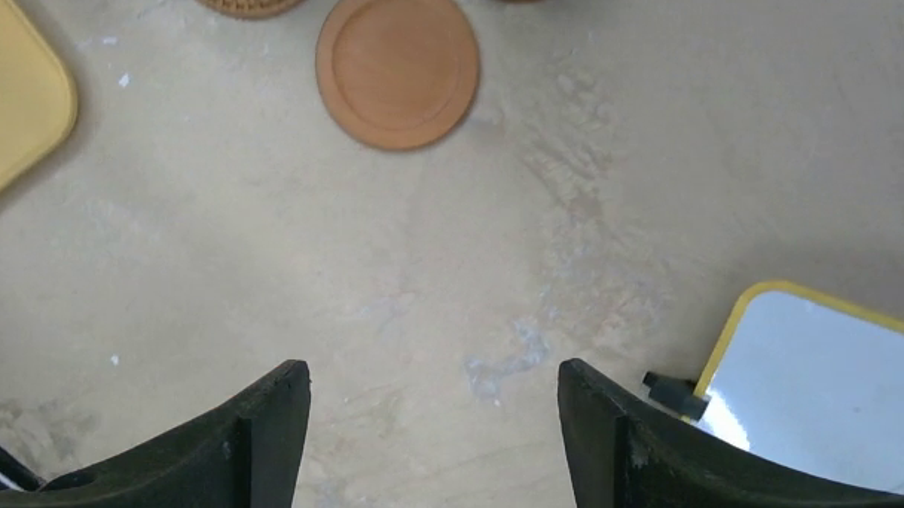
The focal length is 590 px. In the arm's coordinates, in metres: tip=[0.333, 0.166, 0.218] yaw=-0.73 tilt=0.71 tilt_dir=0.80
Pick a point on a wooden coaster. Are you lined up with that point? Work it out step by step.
Wooden coaster: pixel (396, 51)
Where the gripper would land, going straight down: (425, 272)
Error right in the picture ≈ -0.014 m
Error up in the picture ≈ 0.124 m
Picture right, in the arm's axes = (cos(yaw), sin(yaw)) = (cos(-0.73), sin(-0.73)) = (0.745, -0.667)
Picture up, in the arm's axes = (-sin(yaw), cos(yaw)) = (0.667, 0.745)
Move = error right × picture right + error up × picture up = -0.014 × (0.745, -0.667) + 0.124 × (0.667, 0.745) = (0.072, 0.102) m
New position = tip + move = (0.333, 0.166) + (0.072, 0.102) = (0.405, 0.268) m
Length of the move = √(0.072² + 0.102²) = 0.125 m
Lined up (within 0.02 m)? 0.125 ≥ 0.02, so no
